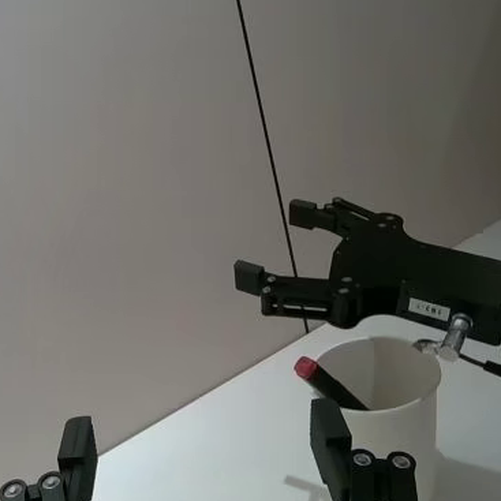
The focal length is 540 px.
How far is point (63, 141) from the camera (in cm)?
47.1
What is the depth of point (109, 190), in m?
0.500
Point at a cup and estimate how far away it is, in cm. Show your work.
Pixel: (388, 374)
Endpoints: (369, 339), (432, 496)
Span in the image = √((432 - 369)² + (496 - 339)²) = 169 px
True span ≈ 11.7 cm
Distance = focal length × true span / span in the image = 540 × 11.7 / 169 = 37.4 cm
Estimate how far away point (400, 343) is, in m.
0.385
